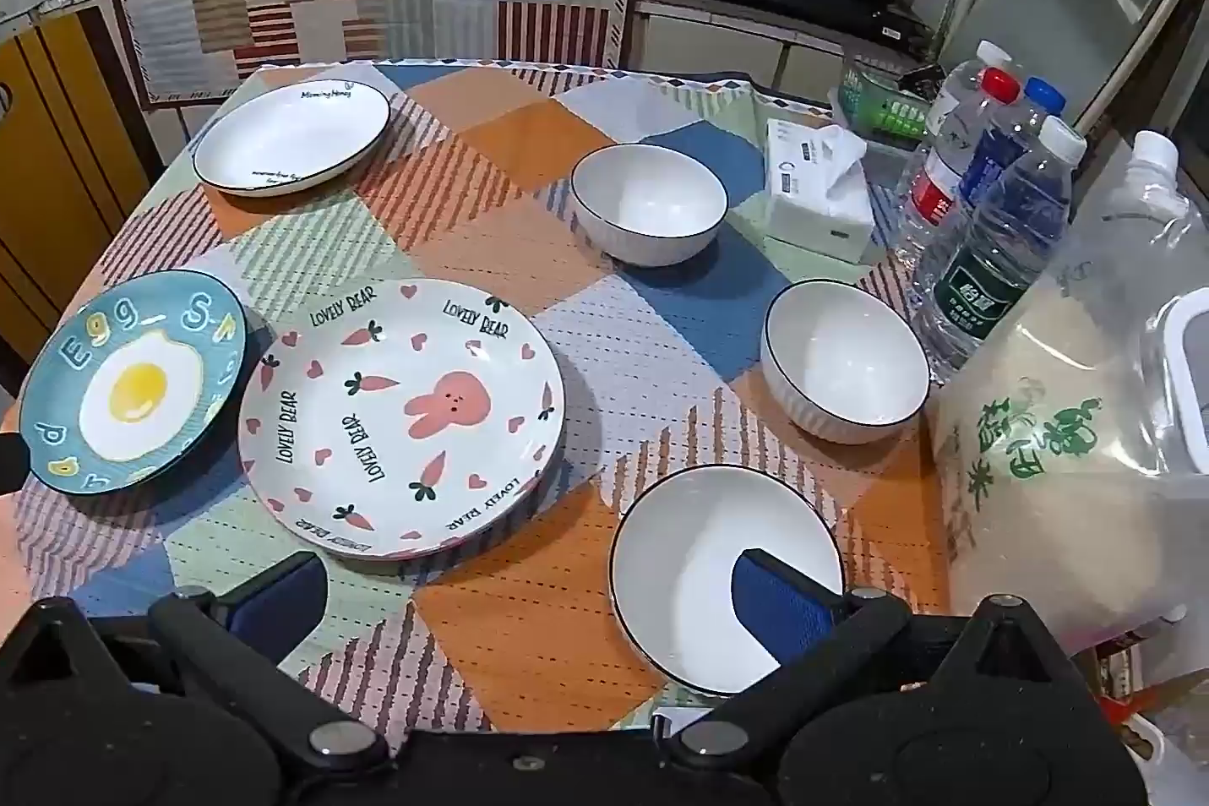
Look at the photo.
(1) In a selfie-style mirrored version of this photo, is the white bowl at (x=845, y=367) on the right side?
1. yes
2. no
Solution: 2
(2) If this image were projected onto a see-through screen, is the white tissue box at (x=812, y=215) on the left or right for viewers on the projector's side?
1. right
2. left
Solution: 1
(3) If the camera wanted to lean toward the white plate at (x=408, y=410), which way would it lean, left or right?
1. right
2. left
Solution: 2
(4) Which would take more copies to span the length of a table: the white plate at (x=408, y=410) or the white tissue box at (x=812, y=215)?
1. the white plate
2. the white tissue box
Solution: 2
